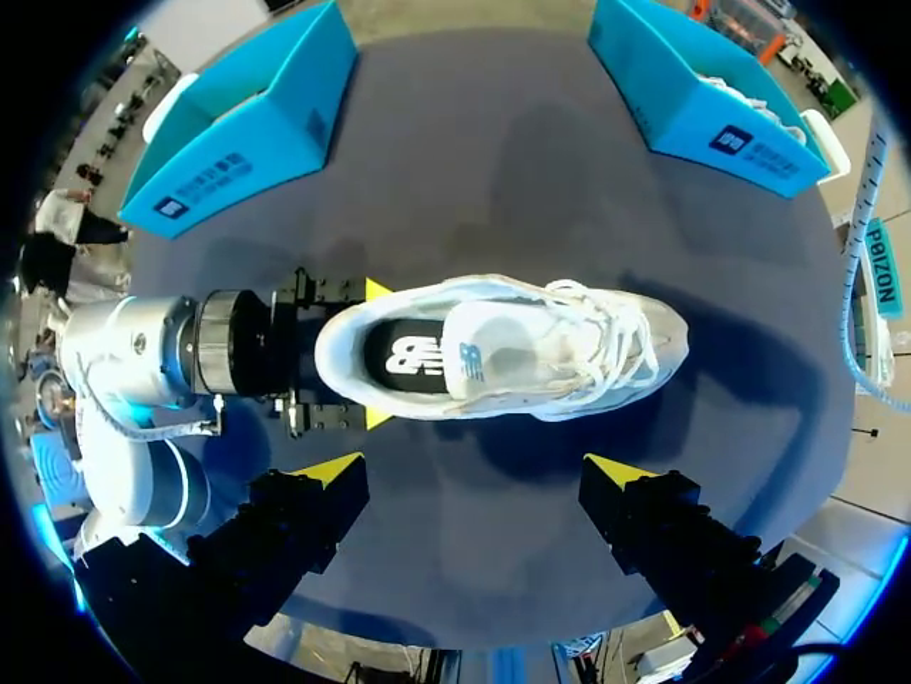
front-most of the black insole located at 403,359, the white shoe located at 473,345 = the white shoe
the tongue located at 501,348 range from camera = 19.1 cm
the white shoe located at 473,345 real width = 7.9 cm
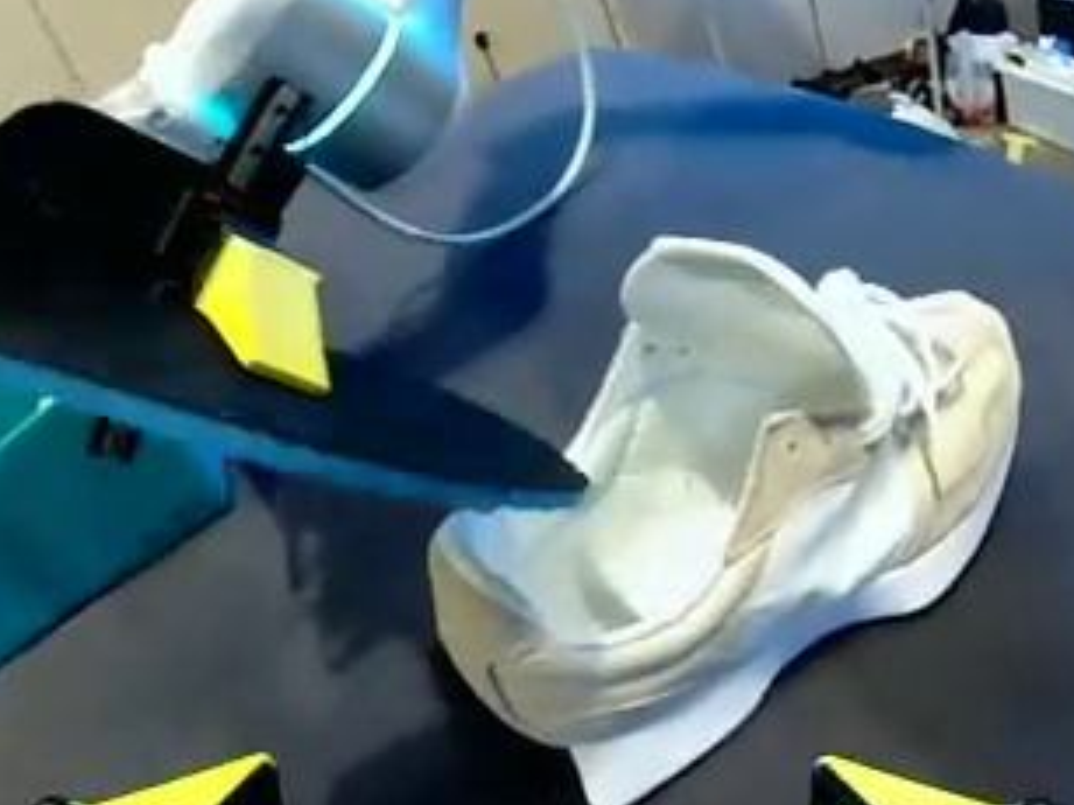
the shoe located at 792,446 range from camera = 21.3 cm
